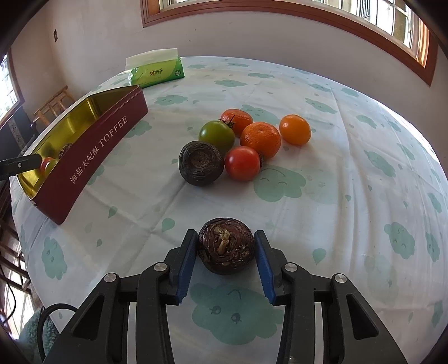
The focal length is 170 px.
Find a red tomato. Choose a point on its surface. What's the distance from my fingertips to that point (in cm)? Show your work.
Where the fingertips would meet: at (226, 237), depth: about 12.9 cm
Red tomato: at (242, 163), depth: about 14.5 cm
Ahead = object depth - fingertip depth = 14.5 - 12.9 = 1.6 cm
Right of the fingertips: about 1.4 cm
Down from the fingertips: about -5.9 cm
Straight-line distance = sqrt(ahead^2 + right^2 + down^2) = sqrt(1.6^2 + 1.4^2 + (-5.9)^2) = 6.3 cm
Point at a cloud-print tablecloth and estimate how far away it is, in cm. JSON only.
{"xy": [350, 196], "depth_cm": 14.8}
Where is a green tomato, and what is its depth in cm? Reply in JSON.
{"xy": [217, 135], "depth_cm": 15.8}
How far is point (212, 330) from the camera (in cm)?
8.9
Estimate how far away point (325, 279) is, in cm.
6.9
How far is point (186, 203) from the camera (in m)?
0.149
